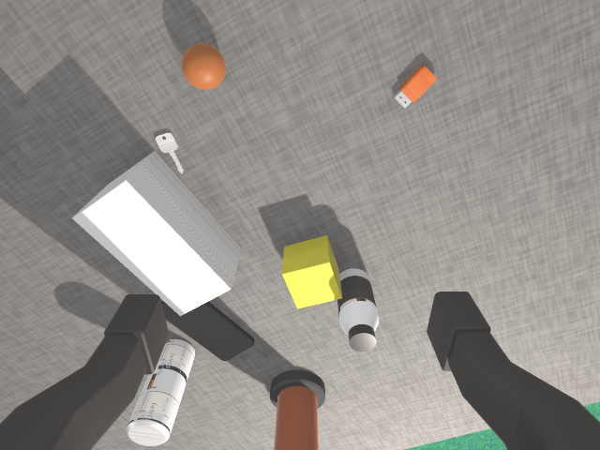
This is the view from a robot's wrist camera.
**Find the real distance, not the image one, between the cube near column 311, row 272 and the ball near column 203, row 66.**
23.7 cm

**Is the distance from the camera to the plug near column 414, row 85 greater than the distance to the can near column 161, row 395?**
no

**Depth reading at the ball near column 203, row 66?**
33.1 cm

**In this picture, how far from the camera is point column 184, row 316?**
52.9 cm

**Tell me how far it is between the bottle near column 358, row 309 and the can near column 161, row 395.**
27.8 cm

